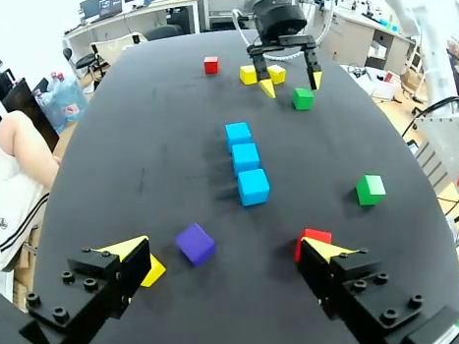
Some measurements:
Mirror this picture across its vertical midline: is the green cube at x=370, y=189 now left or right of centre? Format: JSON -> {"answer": "left"}
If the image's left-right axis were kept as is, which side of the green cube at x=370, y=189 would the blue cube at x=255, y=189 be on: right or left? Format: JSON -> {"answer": "left"}
